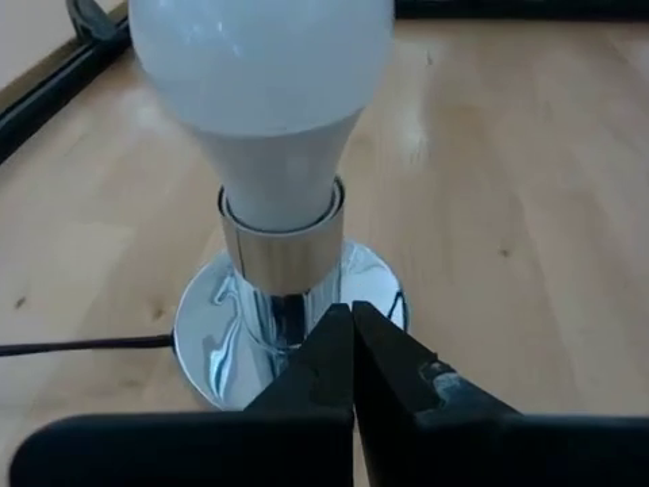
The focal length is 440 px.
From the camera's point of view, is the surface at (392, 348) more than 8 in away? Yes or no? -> no
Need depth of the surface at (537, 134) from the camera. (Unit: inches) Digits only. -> 12.0
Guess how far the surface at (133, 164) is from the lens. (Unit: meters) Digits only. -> 0.287
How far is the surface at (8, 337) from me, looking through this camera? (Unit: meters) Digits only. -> 0.190
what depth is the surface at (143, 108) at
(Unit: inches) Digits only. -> 13.4
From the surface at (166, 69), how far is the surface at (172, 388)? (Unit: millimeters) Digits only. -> 134
